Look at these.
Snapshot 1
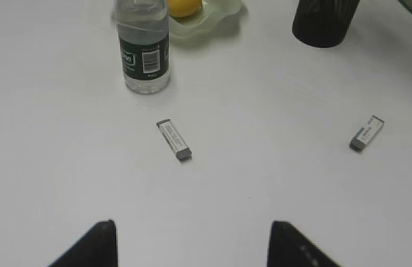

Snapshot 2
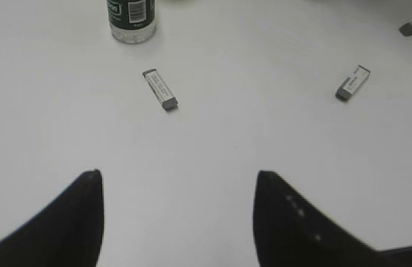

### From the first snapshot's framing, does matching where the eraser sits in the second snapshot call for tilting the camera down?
yes

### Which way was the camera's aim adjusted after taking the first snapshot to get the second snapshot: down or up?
down

